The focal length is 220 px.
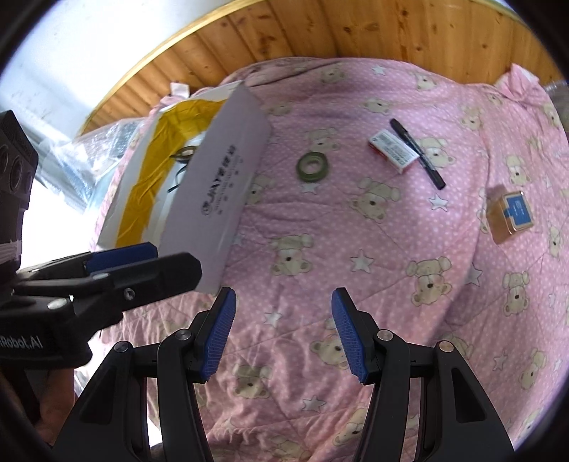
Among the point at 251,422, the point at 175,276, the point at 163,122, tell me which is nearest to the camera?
the point at 175,276

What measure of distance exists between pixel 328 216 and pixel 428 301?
0.17 m

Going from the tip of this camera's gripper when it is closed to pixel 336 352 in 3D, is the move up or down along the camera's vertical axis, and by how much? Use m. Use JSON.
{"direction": "down", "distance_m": 0.097}

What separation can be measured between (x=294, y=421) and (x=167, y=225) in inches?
11.20

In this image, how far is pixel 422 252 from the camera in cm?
21.8

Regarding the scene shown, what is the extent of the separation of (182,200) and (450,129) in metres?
0.40

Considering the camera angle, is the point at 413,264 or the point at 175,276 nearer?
the point at 175,276

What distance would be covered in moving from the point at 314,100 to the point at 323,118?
65mm

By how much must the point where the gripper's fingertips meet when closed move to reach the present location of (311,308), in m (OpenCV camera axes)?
(0.034, 0.049, 0.118)

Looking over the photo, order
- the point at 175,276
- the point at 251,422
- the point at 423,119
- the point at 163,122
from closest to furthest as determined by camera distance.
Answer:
the point at 175,276
the point at 251,422
the point at 423,119
the point at 163,122

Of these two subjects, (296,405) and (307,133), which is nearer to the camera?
(296,405)

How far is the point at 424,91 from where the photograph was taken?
0.26 m

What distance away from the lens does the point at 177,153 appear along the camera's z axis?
0.43m

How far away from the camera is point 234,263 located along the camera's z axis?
1.016 ft

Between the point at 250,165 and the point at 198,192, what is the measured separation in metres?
0.11

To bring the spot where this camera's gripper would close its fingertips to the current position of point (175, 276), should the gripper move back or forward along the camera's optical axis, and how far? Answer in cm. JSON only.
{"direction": "back", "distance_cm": 4.1}

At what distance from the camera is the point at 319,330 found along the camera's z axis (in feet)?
0.77

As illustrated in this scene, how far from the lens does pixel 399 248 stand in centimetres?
23.1

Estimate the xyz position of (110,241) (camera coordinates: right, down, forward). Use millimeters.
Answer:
(-320, 10, 319)

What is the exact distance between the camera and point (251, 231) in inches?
12.40

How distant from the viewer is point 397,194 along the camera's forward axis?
0.25m

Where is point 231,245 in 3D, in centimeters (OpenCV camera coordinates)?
(-7.5, 1.5, 32.1)

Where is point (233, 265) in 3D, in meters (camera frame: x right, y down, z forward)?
(-0.070, 0.043, 0.310)

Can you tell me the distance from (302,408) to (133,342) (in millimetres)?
359

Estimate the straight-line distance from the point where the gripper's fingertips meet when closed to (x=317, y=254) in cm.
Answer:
14.5

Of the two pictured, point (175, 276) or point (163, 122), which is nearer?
point (175, 276)

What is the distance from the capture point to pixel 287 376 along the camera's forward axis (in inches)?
8.99
